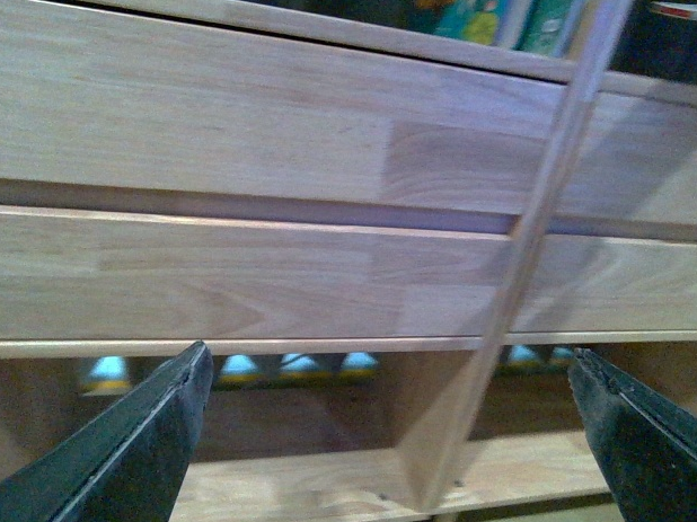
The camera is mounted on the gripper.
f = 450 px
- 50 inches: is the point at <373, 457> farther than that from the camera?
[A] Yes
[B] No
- [B] No
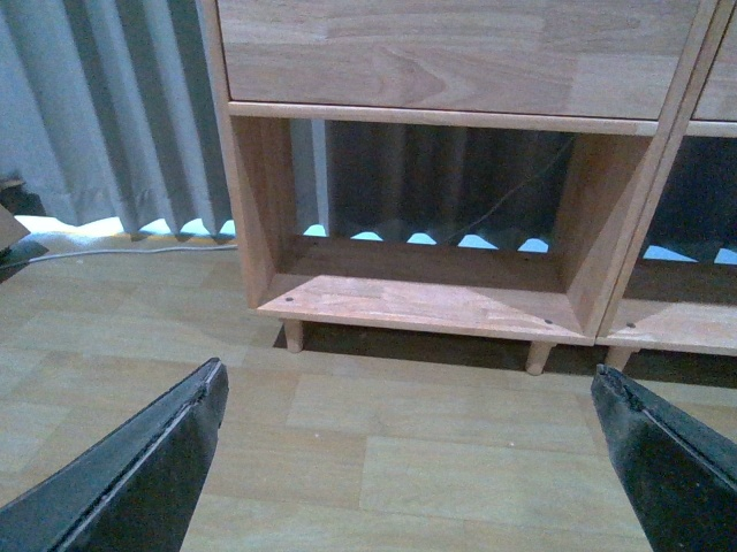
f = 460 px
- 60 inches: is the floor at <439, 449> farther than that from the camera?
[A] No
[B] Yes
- [A] No
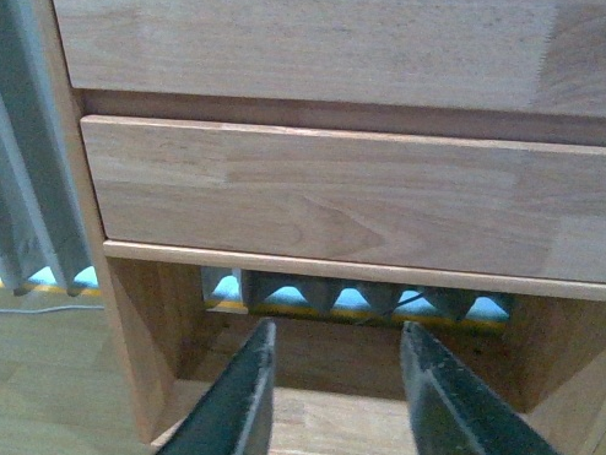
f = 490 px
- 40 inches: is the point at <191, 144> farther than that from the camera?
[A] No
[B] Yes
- [A] No
